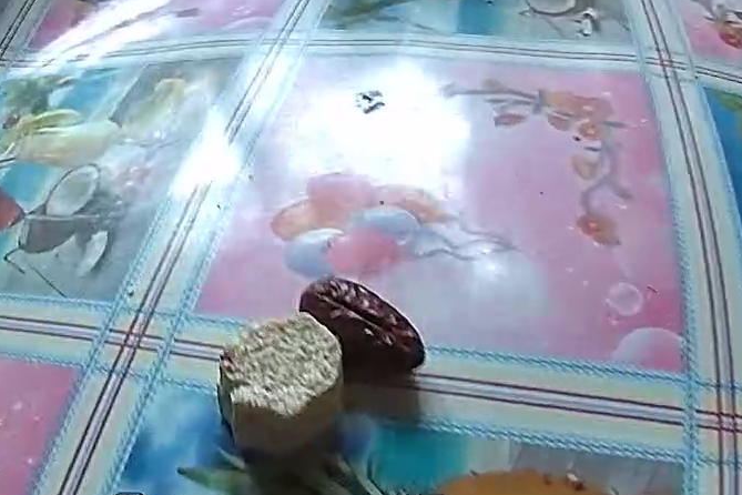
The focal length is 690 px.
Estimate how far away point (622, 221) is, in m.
0.170
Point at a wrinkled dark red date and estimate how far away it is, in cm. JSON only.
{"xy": [377, 341], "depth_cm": 14.9}
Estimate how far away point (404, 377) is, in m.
0.158
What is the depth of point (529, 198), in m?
0.181
